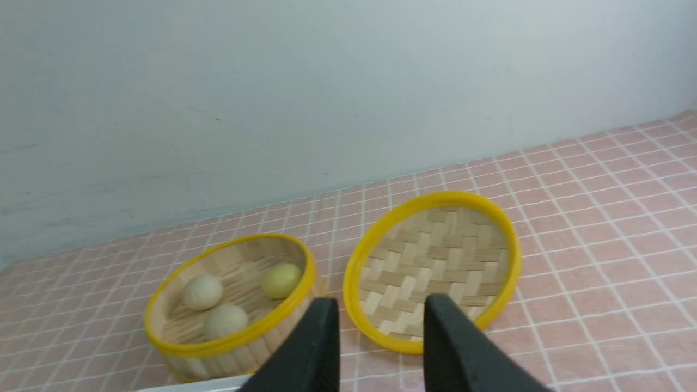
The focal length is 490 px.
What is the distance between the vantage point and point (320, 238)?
0.811m

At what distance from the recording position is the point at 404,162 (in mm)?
914

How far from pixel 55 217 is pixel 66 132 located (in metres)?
0.212

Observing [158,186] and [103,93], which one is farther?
[158,186]

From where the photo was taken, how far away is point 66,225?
1038 mm

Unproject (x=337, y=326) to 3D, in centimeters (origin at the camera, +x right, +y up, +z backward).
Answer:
(-0.5, -2.7, -11.1)

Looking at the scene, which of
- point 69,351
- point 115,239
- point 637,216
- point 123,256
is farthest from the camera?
point 115,239

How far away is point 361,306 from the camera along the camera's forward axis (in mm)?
617

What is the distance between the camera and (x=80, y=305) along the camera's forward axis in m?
0.846

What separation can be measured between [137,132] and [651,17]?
0.882 meters

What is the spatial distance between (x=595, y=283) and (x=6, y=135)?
3.354 ft

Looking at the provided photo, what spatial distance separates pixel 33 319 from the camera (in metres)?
0.846

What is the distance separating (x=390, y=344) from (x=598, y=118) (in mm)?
572

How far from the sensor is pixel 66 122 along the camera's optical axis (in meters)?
0.906

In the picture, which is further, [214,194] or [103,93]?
[214,194]

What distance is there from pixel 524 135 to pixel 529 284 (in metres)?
0.373

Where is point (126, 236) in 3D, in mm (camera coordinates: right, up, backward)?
(-487, -65, -1039)

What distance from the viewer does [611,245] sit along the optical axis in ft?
1.978

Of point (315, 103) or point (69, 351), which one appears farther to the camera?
point (315, 103)

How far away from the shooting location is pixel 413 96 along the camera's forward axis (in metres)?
0.845

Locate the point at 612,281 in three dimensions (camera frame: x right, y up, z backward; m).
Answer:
(0.281, -0.085, -0.551)

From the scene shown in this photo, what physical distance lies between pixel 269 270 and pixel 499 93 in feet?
1.594

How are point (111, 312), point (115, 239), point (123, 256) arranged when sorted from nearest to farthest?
point (111, 312) < point (123, 256) < point (115, 239)
